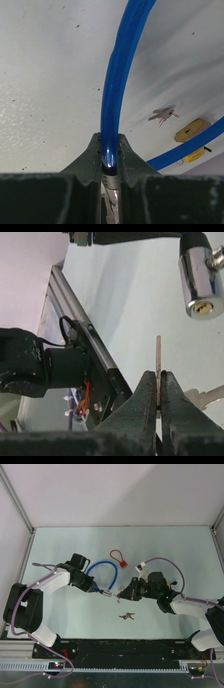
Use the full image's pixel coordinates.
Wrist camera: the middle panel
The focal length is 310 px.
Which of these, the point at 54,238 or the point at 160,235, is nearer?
the point at 160,235

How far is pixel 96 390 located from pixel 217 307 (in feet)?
1.018

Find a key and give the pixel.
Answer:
(157, 362)

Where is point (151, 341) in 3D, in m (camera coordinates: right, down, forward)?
(0.047, -0.003, 0.358)

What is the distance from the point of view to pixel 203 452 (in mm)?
33

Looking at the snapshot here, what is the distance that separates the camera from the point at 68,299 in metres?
0.615

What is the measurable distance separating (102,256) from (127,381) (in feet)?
0.675

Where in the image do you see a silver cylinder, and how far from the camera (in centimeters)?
[201, 283], 17.5 centimeters

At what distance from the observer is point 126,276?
418 millimetres

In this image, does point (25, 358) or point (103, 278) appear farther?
point (103, 278)

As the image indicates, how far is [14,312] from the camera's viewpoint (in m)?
0.763

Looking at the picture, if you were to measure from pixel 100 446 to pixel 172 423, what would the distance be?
0.052 m

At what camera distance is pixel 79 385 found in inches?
19.40

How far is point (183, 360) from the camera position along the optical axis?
1.000 ft

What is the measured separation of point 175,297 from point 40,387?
0.232m

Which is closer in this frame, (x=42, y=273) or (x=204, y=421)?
(x=204, y=421)

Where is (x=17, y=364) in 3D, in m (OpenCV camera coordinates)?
(-0.119, 0.026, 0.422)

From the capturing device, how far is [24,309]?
76.9 centimetres

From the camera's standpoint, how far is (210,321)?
27.3 centimetres
